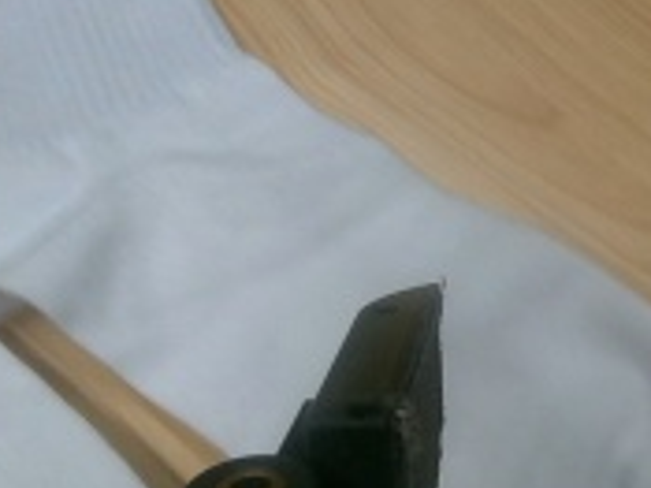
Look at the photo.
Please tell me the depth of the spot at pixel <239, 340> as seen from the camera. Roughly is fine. About 19 centimeters.
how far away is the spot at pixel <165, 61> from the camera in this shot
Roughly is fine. About 23 centimeters from the camera.
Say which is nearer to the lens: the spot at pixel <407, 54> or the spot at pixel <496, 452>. The spot at pixel <496, 452> sits closer.
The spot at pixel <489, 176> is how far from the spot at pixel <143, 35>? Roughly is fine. Around 10 centimeters, point to point.
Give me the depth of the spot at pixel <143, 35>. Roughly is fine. Roughly 23 centimeters.
